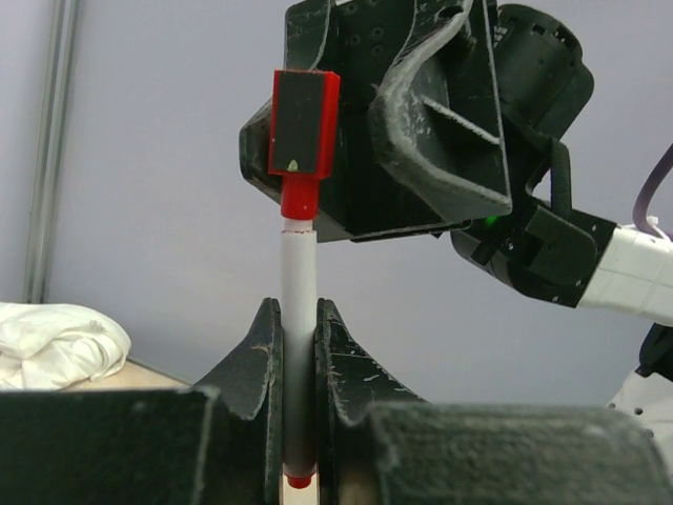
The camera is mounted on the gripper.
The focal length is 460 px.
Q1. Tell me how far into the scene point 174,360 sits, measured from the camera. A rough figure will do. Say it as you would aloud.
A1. Seven hundred ninety-eight millimetres.

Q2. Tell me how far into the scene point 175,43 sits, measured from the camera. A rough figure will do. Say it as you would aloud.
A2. Six hundred eighty-eight millimetres.

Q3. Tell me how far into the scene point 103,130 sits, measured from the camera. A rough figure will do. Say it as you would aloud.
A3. Seven hundred thirty-five millimetres.

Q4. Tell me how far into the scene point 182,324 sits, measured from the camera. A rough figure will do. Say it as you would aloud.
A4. Seven hundred eighty-two millimetres.

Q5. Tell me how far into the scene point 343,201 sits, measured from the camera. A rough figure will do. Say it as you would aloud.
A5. One hundred sixty-five millimetres.

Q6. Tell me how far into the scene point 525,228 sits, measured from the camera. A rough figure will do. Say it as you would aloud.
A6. Two hundred fifty-eight millimetres.

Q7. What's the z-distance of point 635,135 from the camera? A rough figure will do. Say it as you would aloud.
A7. Six hundred ten millimetres.

